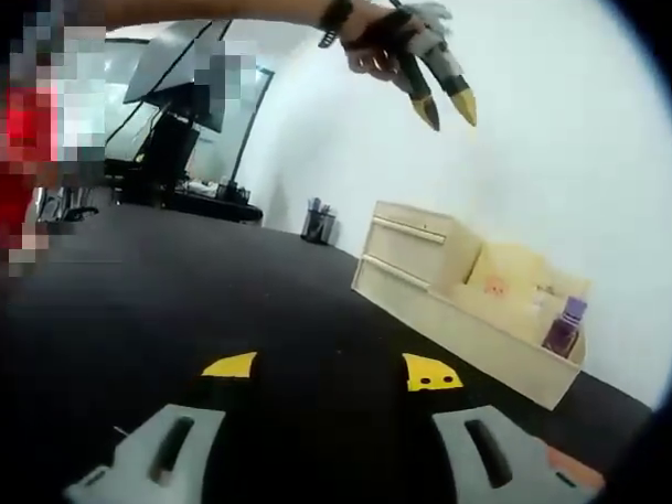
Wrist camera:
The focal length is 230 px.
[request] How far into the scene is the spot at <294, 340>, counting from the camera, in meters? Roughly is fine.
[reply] 0.19 m
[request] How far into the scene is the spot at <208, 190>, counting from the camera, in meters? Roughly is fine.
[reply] 1.26 m
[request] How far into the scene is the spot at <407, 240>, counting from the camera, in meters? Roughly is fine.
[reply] 0.30 m
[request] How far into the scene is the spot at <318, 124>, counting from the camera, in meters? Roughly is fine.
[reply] 1.00 m
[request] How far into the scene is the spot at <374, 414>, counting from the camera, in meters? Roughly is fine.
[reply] 0.12 m
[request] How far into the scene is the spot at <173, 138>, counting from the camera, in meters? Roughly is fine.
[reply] 0.82 m
